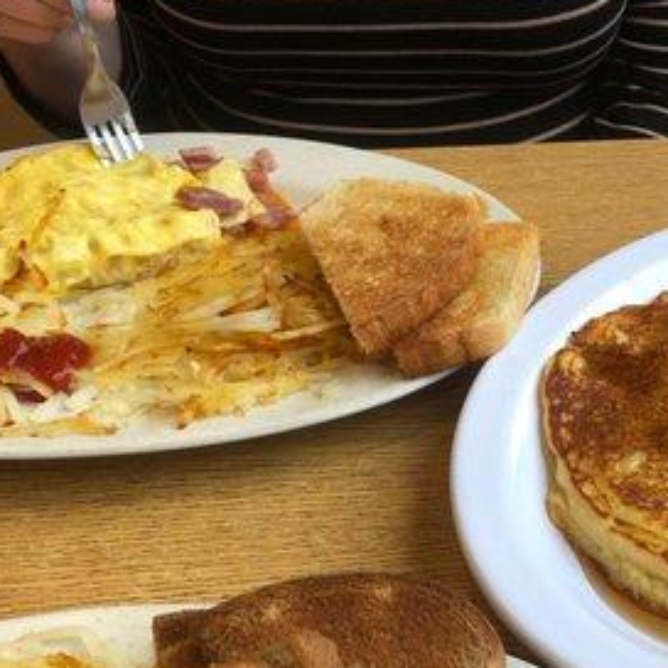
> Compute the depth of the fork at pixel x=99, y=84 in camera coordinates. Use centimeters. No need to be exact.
The depth is 81cm.
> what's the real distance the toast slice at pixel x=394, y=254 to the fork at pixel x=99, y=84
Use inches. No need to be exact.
About 7in.
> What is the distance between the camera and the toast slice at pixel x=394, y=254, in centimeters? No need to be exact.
It's about 71cm away.
